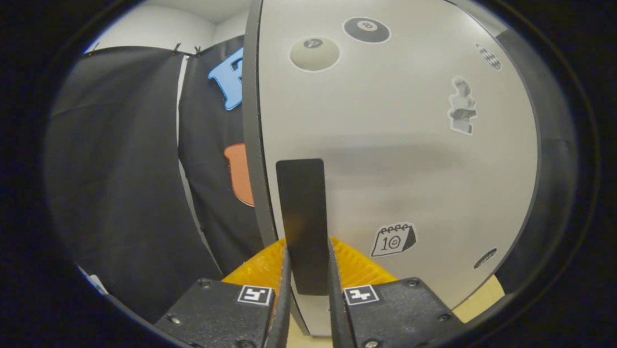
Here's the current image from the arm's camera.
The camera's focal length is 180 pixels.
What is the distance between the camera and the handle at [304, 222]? About 120 mm
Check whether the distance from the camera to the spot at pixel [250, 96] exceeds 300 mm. No
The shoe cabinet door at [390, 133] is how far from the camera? About 132 mm
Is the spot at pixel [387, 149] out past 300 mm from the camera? No
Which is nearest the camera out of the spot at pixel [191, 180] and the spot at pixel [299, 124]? The spot at pixel [299, 124]
